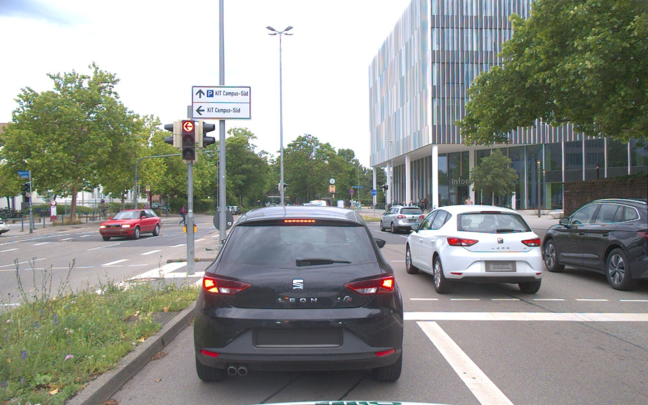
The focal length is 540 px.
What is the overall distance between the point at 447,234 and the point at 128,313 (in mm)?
5190

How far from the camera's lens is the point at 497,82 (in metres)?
21.3

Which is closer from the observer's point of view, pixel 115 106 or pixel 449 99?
pixel 115 106

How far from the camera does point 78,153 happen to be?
142ft

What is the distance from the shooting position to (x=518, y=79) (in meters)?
20.7

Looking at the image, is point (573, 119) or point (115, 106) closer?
point (573, 119)

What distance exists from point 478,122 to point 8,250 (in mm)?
20752

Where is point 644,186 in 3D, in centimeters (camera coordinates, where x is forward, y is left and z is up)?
(2138, -1236, 46)

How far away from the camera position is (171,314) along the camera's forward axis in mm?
6842

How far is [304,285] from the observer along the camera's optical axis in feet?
13.3

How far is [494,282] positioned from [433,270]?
67.5 inches

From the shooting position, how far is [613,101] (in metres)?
16.7

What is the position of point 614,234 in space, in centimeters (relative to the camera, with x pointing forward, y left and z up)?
(1013, -530, -62)

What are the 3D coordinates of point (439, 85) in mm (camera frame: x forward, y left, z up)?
(66511, -13454, 13272)

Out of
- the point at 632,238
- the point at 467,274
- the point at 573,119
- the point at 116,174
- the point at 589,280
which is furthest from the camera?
the point at 116,174

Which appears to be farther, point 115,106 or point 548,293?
point 115,106

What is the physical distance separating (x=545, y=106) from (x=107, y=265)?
1858 centimetres

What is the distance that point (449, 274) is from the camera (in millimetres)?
8724

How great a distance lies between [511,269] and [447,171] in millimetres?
72822

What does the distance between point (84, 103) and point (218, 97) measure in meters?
32.6

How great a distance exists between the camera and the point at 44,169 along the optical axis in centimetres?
3932

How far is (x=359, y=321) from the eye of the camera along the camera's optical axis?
4042 millimetres

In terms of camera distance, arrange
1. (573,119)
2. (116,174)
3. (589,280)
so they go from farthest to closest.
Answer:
(116,174)
(573,119)
(589,280)
